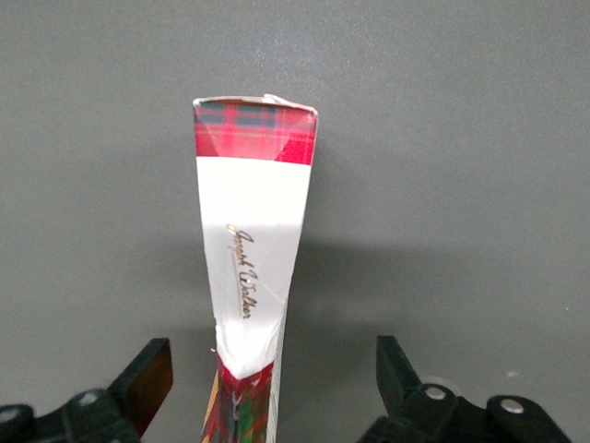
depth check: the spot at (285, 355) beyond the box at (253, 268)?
yes
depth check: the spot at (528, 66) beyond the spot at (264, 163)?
yes
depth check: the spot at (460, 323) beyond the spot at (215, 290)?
yes
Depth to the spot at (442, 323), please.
approximately 236 mm
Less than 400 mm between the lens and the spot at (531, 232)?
yes
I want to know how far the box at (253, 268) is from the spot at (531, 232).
approximately 191 mm
